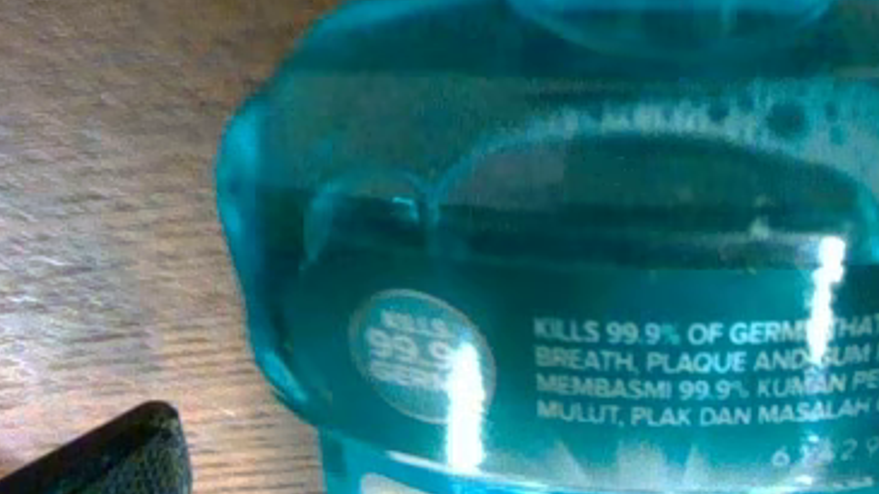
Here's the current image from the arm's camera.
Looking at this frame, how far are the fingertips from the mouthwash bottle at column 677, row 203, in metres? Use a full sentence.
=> From the fingertips, the distance to the mouthwash bottle at column 677, row 203 comes to 0.054 m.
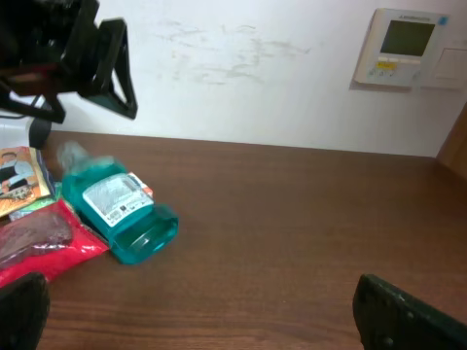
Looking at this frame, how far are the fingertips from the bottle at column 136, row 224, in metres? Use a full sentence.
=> From the fingertips, the distance to the bottle at column 136, row 224 comes to 0.245 m.
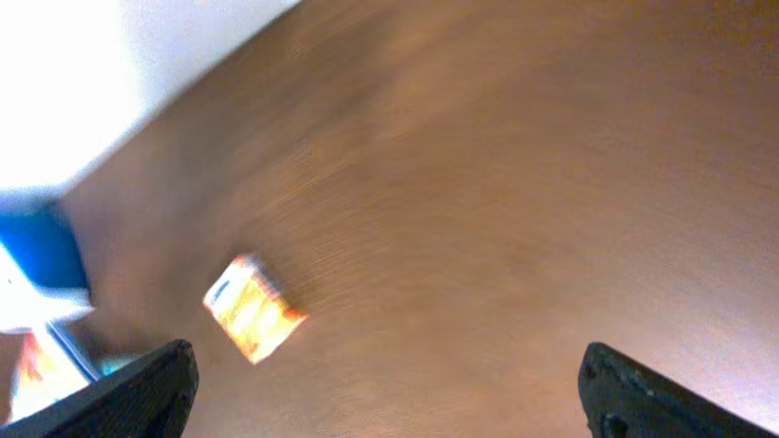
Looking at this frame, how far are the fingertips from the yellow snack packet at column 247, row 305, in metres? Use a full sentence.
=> From the fingertips, the distance to the yellow snack packet at column 247, row 305 comes to 0.279 m.
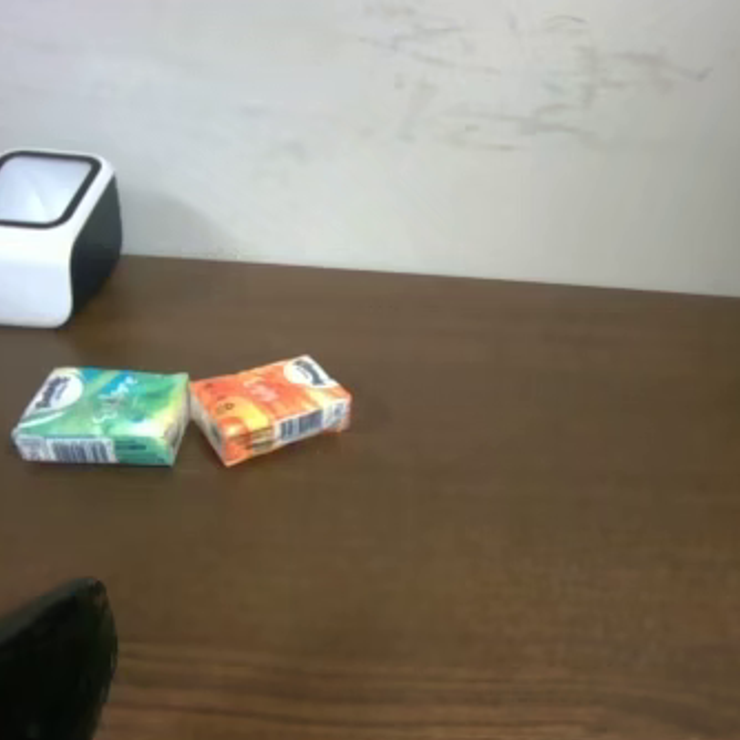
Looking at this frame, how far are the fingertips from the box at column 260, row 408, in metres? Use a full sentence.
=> From the fingertips, the distance to the box at column 260, row 408 comes to 0.309 m.
